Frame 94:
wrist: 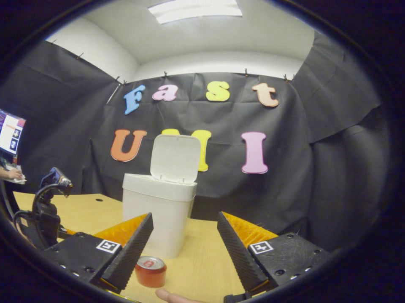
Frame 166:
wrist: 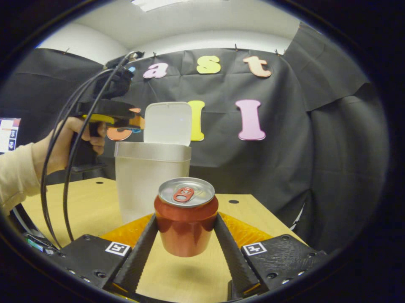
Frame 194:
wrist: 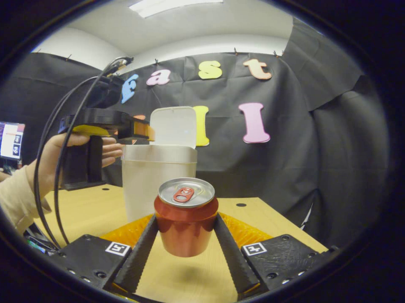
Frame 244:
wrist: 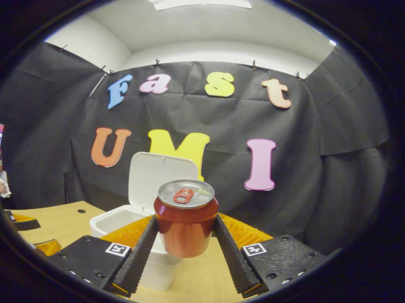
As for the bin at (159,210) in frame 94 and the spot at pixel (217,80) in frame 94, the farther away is the spot at pixel (217,80) in frame 94.
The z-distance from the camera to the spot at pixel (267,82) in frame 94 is 94.2 centimeters.
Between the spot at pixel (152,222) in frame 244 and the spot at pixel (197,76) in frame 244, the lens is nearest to the spot at pixel (152,222) in frame 244.
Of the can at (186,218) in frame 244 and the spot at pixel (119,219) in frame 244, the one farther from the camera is the spot at pixel (119,219) in frame 244.
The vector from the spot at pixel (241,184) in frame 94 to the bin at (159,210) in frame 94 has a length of 57.6 centimeters.
